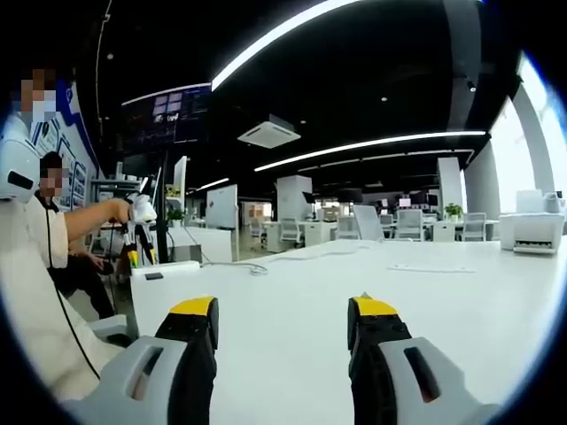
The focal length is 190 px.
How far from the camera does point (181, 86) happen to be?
2.310 ft

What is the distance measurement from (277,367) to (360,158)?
5.304 m

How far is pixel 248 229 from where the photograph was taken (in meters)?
5.071

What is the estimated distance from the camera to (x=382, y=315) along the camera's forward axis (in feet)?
0.229

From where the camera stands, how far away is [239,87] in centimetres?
222.0

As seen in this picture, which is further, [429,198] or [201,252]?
[429,198]

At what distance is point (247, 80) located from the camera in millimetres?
2086

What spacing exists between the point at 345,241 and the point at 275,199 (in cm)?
413.6

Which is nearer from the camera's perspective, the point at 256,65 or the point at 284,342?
the point at 284,342

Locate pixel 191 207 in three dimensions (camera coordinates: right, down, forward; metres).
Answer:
(-2.542, -0.212, 4.770)

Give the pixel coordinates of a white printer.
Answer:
(530, 232)

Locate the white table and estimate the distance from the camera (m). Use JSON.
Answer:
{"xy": [425, 310], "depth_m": 0.210}

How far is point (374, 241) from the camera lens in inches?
40.46

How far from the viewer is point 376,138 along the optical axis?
11.237ft

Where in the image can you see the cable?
(257, 268)

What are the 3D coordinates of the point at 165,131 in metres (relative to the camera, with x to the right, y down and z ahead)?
(-0.589, -0.419, 0.728)

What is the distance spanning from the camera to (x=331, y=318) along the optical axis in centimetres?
24.9

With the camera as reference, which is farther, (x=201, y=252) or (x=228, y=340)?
(x=201, y=252)

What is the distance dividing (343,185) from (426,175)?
8.776 ft

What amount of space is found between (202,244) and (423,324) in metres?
2.042
